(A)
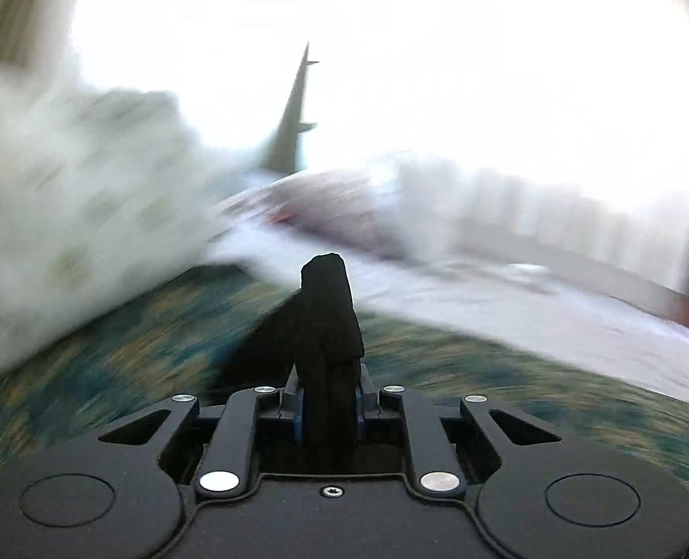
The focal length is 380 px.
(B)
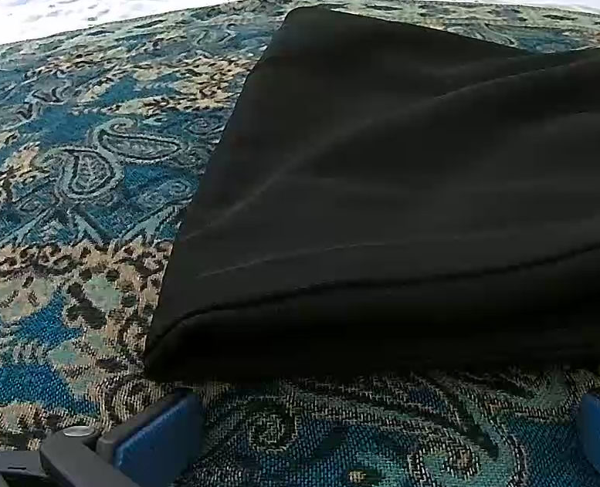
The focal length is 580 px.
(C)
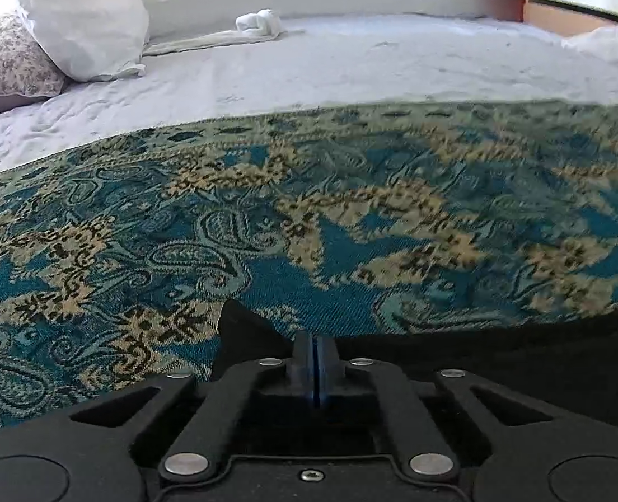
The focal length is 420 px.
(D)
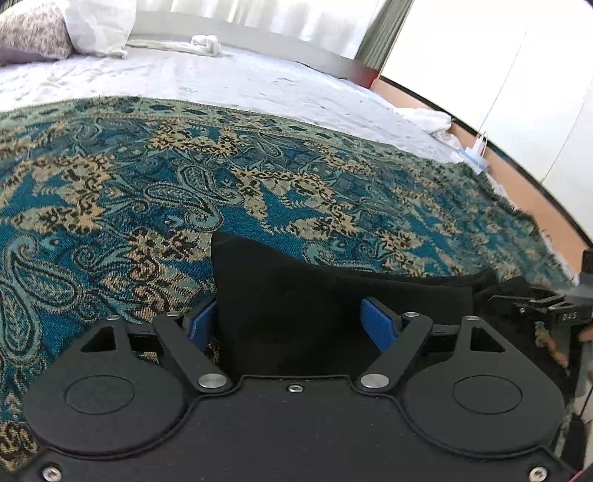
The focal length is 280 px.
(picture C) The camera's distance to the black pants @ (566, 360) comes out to 15 centimetres.
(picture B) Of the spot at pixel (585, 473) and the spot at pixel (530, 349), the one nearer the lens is the spot at pixel (585, 473).
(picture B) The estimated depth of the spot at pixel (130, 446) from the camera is 10 centimetres.
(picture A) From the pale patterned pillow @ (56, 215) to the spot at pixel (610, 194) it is 189 centimetres.
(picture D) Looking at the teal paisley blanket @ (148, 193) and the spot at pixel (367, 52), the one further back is the spot at pixel (367, 52).
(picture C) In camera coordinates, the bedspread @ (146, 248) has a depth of 25 centimetres.
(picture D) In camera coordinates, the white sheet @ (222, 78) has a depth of 58 centimetres.
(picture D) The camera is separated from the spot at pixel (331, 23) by 127 centimetres.
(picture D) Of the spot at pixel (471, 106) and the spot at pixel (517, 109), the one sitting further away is the spot at pixel (471, 106).
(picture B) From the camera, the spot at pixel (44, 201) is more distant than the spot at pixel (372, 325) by 11 centimetres.
